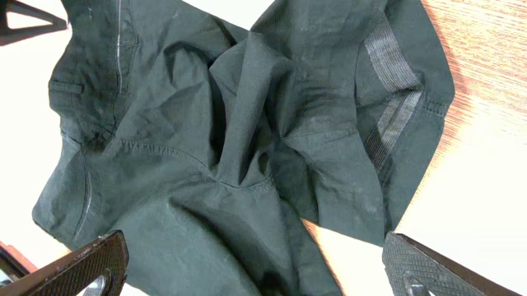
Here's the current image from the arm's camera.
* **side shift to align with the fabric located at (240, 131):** Left 1.7 centimetres
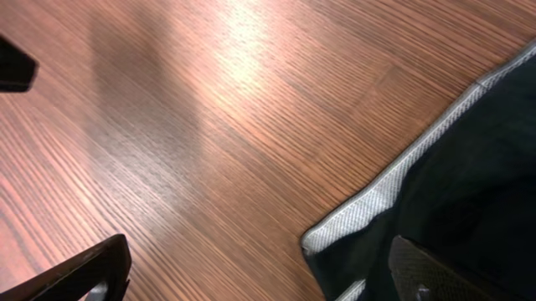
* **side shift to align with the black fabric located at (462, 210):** Right 12.5 centimetres
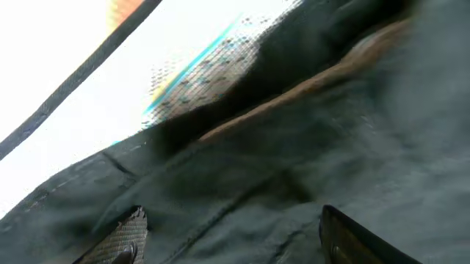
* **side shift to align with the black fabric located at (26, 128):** Left 6.7 centimetres
